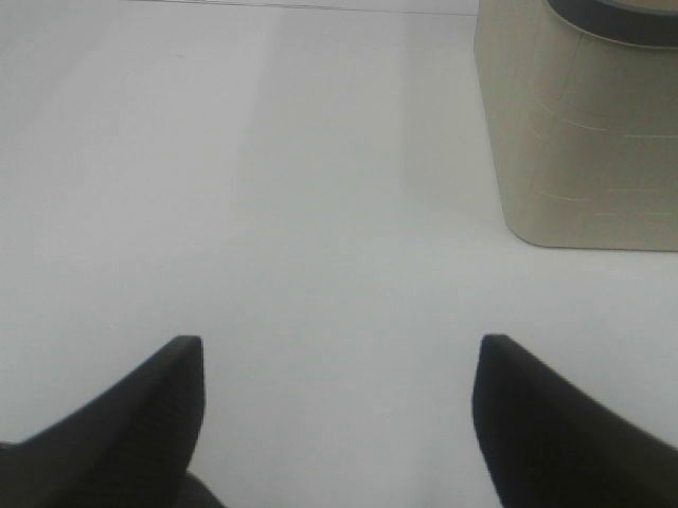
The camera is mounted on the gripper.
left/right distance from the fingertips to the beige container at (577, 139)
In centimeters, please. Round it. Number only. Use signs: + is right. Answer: +16
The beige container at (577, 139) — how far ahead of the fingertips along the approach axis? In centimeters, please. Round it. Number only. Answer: 23
